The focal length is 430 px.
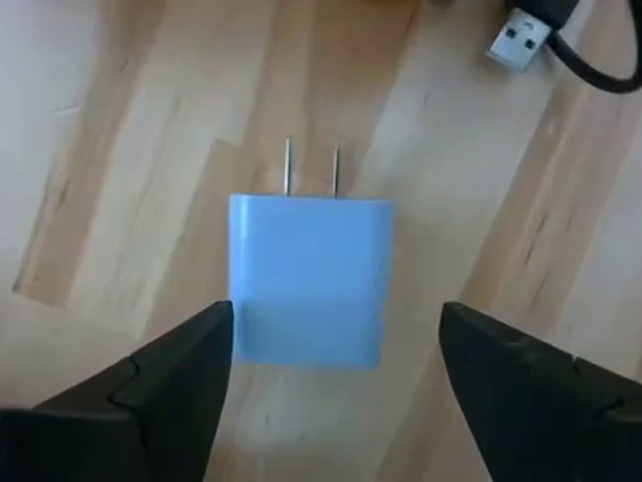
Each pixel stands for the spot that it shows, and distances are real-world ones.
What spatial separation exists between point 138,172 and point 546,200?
12.7cm

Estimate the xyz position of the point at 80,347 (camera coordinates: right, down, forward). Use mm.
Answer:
(-79, 35, 138)

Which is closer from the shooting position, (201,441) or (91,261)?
(201,441)

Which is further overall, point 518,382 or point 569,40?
point 569,40

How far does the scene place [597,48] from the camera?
5.16 inches

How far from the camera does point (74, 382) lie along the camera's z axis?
0.457 ft

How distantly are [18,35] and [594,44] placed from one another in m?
0.171

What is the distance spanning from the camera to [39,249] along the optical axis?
13.3 cm

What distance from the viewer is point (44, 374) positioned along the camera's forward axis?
0.139 metres

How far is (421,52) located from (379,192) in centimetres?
4.3

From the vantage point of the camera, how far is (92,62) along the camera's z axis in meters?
0.126

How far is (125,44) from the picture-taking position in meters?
0.126

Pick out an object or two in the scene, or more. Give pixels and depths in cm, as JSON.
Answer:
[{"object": "pale blue wall charger", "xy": [309, 280], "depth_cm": 10.7}]

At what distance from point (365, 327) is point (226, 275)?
5.1 cm

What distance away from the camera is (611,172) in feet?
0.449

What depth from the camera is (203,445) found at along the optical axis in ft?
0.272

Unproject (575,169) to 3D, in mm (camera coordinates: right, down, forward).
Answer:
(78, -22, 136)
